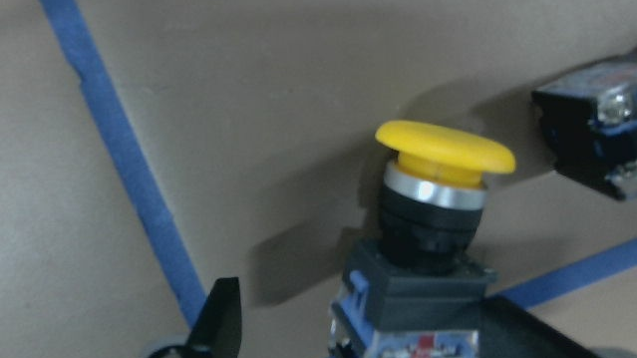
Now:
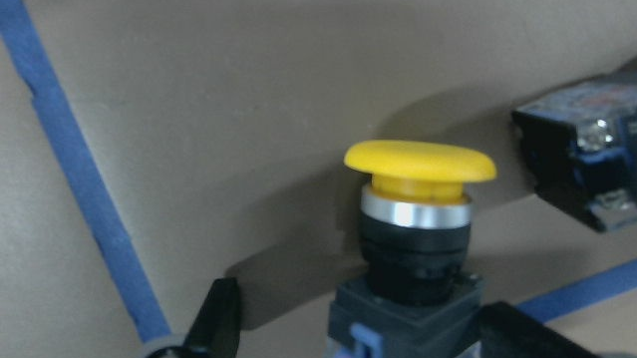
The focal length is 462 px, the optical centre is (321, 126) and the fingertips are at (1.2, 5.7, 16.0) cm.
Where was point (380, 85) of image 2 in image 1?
[406, 68]
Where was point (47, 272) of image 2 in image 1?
[94, 250]
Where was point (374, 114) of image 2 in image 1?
[401, 96]
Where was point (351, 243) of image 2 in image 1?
[371, 213]
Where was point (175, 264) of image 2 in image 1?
[215, 241]
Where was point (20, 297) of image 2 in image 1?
[68, 274]
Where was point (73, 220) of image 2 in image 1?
[118, 200]
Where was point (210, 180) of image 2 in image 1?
[248, 159]
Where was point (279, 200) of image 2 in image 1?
[312, 176]
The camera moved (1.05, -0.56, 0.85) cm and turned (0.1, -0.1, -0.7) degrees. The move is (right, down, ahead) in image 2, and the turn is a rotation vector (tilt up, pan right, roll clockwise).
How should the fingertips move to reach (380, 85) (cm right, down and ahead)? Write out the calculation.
In image 1: (406, 68)
Lens distortion: small
Without the rotation = (406, 68) rotated by (-0.1, 0.1, 0.7) degrees = (408, 70)
Shift in x = 408 - 380 = 28 px
Pixels from centre = 408 - 321 = 87 px
Depth = (focal length * move right - pixels from centre * move ahead) / shift = (462 * 1.05 - 87 * 0.85) / 28 = (485.1 - 73.95) / 28 = 411.15 / 28 = 14.7 cm
Right of the camera = (x - centre x) * depth / focal length = (380 - 321) * 14.7 / 462 = 1.9 cm
Down from the camera = (y - centre y) * depth / focal length = (85 - 126) * 14.7 / 462 = -1.3 cm
Offset = (right, down, depth) - fingertips = (1.9, -1.3, 14.7) - (1.2, 5.7, 16.0) = (0.7, -7.0, -1.3) cm
Between the fingers? no
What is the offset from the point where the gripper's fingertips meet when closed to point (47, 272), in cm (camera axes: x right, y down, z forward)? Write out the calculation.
In image 1: (94, 250)
Lens distortion: small
Without the rotation = (94, 250) rotated by (-0.1, 0.1, 0.7) degrees = (93, 248)
Shift in x = 93 - 47 = 46 px
Pixels from centre = 93 - 321 = -228 px
Depth = (focal length * move right - pixels from centre * move ahead) / shift = (462 * 1.05 - (-228) * 0.85) / 46 = (485.1 - (-193.8)) / 46 = 678.9 / 46 = 14.8 cm
Right of the camera = (x - centre x) * depth / focal length = (47 - 321) * 14.8 / 462 = -8.8 cm
Down from the camera = (y - centre y) * depth / focal length = (272 - 126) * 14.8 / 462 = 4.7 cm
Offset = (right, down, depth) - fingertips = (-8.8, 4.7, 14.8) - (1.2, 5.7, 16.0) = (-10.0, -1.0, -1.2) cm
Between the fingers? no
